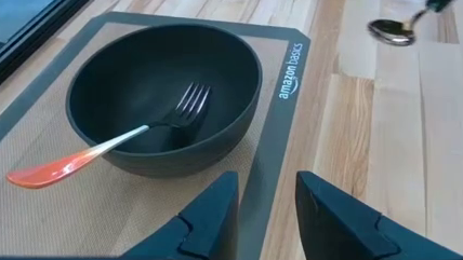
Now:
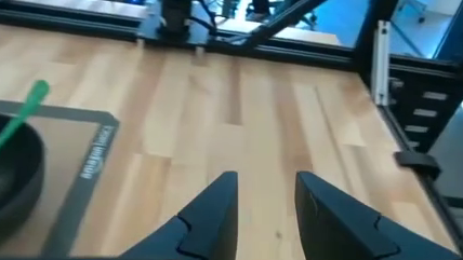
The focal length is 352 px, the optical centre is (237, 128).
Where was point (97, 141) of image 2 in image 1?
[290, 60]
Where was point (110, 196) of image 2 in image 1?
[312, 119]
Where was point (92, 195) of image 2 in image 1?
[293, 117]
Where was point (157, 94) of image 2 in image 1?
[346, 7]
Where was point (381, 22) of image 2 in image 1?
out of view
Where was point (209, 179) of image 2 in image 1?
[423, 106]
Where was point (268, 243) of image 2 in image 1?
out of view
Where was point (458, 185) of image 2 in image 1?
out of view
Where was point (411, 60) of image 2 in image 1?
out of view
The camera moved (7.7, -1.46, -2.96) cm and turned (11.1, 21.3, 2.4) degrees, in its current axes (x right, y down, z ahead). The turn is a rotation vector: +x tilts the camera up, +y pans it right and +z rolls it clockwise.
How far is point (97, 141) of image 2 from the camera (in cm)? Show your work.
In image 1: (290, 60)
Lens distortion: small
With the camera's turn undone = (290, 60) rotated by (-11.1, -21.3, -2.4) degrees = (156, 130)
Parallax in x = 156 − 97 = 59 px
Pixels from centre = 156 − 237 = -81 px
Depth = (focal length × move right − pixels from centre × move ahead) ÷ parallax = (352 × 7.7 − (-81) × (-2.96)) ÷ 59 = (2710.4 − 239.76) ÷ 59 = 2470.64 ÷ 59 = 41.9 cm
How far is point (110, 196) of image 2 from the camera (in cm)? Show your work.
In image 1: (312, 119)
Lens distortion: small
With the camera's turn undone = (312, 119) rotated by (-11.1, -21.3, -2.4) degrees = (180, 188)
Parallax in x = 180 − 110 = 70 px
Pixels from centre = 180 − 237 = -57 px
Depth = (focal length × move right − pixels from centre × move ahead) ÷ parallax = (352 × 7.7 − (-57) × (-2.96)) ÷ 70 = (2710.4 − 168.72) ÷ 70 = 2541.68 ÷ 70 = 36.3 cm
